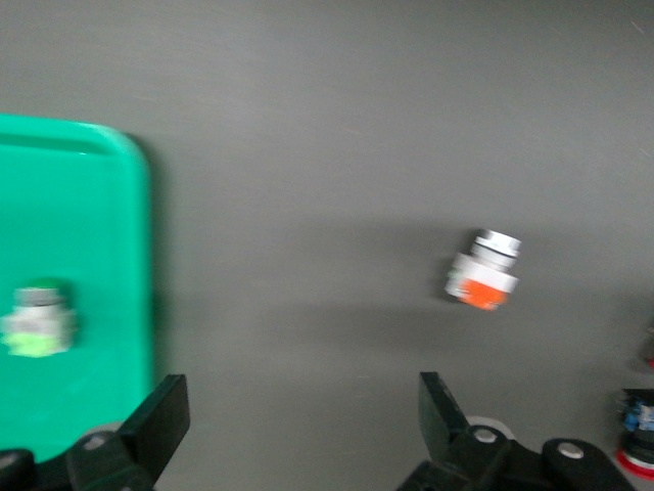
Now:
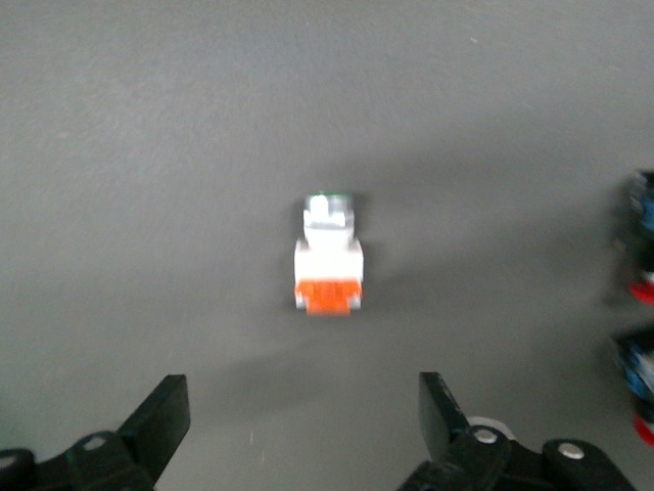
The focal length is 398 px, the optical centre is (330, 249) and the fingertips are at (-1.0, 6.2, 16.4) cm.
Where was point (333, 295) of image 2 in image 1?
[483, 297]
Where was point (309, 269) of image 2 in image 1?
[475, 274]
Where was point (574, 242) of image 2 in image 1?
[624, 318]
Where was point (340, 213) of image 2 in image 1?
[509, 247]
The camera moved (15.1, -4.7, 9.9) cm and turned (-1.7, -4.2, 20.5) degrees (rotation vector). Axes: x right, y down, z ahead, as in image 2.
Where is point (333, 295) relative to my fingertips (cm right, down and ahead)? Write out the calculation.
In image 1: (483, 297)
Lens distortion: small
Without the rotation = (483, 297) rotated by (1.7, 4.2, -20.5) degrees = (522, 223)
Parallax in x = 522 - 333 = 189 px
Pixels from centre = 522 - 330 = 192 px
Depth = (focal length × move right - pixels from centre × move ahead) / parallax = (398 × 15.1 - 192 × 9.9) / 189 = (6009.8 - 1900.8) / 189 = 4109 / 189 = 21.7 cm
Right of the camera = (x - centre x) × depth / focal length = (333 - 330) × 21.7 / 398 = 0.2 cm
Down from the camera = (y - centre y) × depth / focal length = (295 - 249) × 21.7 / 398 = 2.5 cm
Offset = (right, down, depth) - fingertips = (0.2, 2.5, 21.7) - (-1.0, 6.2, 16.4) = (1.2, -3.7, 5.3) cm
Is that point where the fingertips would close? no
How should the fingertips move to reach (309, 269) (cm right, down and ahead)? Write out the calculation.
In image 1: (475, 274)
Lens distortion: small
Without the rotation = (475, 274) rotated by (1.7, 4.2, -20.5) degrees = (506, 204)
Parallax in x = 506 - 309 = 197 px
Pixels from centre = 506 - 330 = 176 px
Depth = (focal length × move right - pixels from centre × move ahead) / parallax = (398 × 15.1 - 176 × 9.9) / 197 = (6009.8 - 1742.4) / 197 = 4267.4 / 197 = 21.7 cm
Right of the camera = (x - centre x) × depth / focal length = (309 - 330) × 21.7 / 398 = -1.1 cm
Down from the camera = (y - centre y) × depth / focal length = (269 - 249) × 21.7 / 398 = 1.1 cm
Offset = (right, down, depth) - fingertips = (-1.1, 1.1, 21.7) - (-1.0, 6.2, 16.4) = (-0.1, -5.1, 5.3) cm
Is that point where the fingertips would close? no
